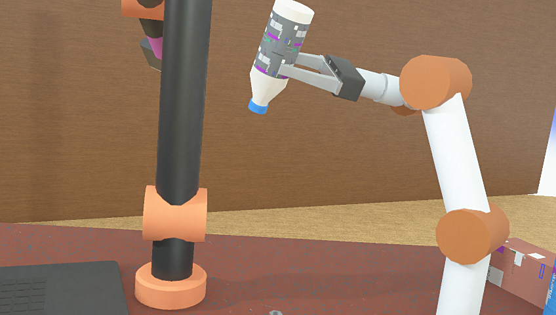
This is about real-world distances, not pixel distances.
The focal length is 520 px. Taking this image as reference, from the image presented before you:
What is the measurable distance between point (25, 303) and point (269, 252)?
1.346 ft

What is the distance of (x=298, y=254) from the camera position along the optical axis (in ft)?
3.112

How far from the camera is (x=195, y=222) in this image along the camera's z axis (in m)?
0.696

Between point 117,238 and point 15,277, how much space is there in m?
0.220

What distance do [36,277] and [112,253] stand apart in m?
0.147

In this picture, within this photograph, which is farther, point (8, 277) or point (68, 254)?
point (68, 254)

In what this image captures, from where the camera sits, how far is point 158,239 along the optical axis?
0.707 m

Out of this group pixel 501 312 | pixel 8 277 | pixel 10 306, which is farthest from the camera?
pixel 501 312

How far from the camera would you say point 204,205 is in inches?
27.65

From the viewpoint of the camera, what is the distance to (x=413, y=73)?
620 mm

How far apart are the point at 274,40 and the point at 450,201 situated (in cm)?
33.5

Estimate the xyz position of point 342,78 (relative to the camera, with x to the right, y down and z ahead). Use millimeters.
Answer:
(98, -120, 794)

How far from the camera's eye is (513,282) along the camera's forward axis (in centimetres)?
87.2

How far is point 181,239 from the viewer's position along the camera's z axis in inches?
27.93

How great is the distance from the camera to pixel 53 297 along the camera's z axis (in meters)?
0.689

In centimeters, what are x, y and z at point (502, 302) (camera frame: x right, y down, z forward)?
(35.8, 23.2, 83.7)

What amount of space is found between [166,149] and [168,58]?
0.115 meters

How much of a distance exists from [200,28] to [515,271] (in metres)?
0.639

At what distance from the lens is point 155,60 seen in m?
1.095

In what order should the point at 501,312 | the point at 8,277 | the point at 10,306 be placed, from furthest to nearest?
the point at 501,312
the point at 8,277
the point at 10,306

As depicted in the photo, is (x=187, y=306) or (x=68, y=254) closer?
(x=187, y=306)

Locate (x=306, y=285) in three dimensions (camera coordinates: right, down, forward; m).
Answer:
(0.045, 0.201, 0.828)
